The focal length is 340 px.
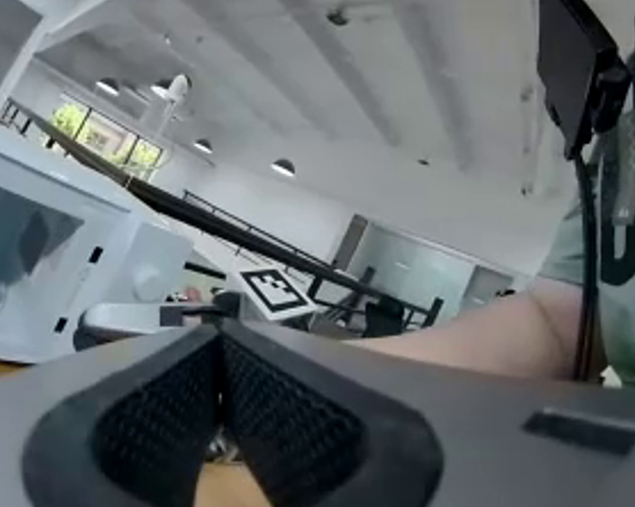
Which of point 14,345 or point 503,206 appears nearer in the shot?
point 14,345

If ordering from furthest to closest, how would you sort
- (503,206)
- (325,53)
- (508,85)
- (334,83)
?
(503,206) > (334,83) > (325,53) > (508,85)

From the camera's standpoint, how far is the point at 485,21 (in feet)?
8.935

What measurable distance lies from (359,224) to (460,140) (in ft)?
8.101

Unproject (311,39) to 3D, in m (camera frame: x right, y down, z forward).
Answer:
(0.057, -2.667, 3.892)

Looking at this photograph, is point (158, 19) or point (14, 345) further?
point (158, 19)

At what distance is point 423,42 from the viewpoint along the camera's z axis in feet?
10.912

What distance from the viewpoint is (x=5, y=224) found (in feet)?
1.285

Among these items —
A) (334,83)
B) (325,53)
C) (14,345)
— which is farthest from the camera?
(334,83)

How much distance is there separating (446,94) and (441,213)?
2.443m

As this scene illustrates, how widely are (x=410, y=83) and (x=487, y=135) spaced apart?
137.7 cm

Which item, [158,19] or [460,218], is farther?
[460,218]

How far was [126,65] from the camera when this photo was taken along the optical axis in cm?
509.8

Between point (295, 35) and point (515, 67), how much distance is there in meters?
2.653

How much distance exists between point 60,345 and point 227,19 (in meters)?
4.950

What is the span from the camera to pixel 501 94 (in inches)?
146.91

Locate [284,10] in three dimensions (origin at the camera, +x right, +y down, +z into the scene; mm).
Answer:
(-245, -2847, 3449)

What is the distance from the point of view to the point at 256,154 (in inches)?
282.67

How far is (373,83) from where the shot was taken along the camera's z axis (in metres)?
4.703

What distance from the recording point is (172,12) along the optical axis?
3988 millimetres

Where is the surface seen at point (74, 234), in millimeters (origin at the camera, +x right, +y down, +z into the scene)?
(-272, -9, 332)

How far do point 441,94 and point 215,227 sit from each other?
386.8 centimetres

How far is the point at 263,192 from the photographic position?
7102mm
